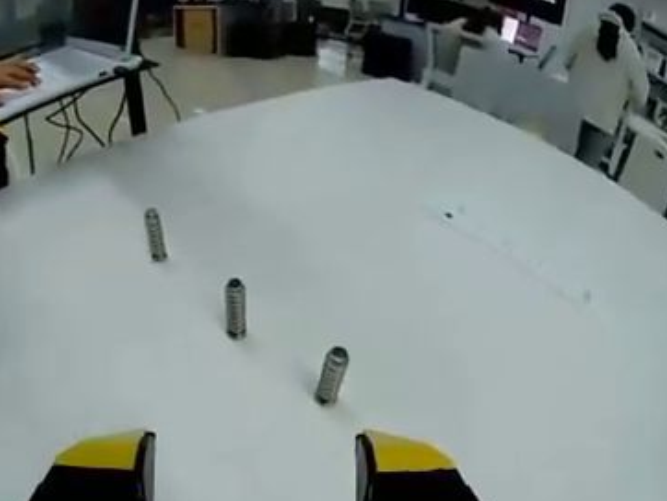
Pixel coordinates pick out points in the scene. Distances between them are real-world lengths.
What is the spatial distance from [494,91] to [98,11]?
1.117 metres

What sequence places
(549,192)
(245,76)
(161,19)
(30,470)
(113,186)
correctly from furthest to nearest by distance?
(161,19) → (245,76) → (549,192) → (113,186) → (30,470)

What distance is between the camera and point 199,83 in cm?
343.9

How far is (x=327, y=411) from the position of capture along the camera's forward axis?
0.268 m

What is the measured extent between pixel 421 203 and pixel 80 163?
1.715ft

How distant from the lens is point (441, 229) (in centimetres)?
48.1

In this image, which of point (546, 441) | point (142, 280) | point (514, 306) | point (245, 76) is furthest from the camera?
point (245, 76)

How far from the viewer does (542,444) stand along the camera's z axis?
0.861 ft

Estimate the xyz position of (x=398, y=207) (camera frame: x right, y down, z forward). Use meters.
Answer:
(0.087, -0.056, 0.506)

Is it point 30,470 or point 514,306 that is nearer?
point 30,470

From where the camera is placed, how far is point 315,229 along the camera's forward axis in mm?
443

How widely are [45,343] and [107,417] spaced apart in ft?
0.332

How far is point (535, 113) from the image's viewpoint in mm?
1094

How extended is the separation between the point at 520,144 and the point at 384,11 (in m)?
5.149

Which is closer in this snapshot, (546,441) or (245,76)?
(546,441)

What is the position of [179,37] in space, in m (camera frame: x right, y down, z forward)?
(-1.938, -2.963, 4.455)

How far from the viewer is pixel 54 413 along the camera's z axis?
21.5cm

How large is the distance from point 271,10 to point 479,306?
205.22 inches

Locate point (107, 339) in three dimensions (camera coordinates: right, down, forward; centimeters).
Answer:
(-18.6, 7.5, 27.9)

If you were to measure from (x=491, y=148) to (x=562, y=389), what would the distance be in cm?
57.9

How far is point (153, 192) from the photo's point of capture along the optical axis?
0.463 m

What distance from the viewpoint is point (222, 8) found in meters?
4.094

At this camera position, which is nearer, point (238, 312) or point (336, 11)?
point (238, 312)
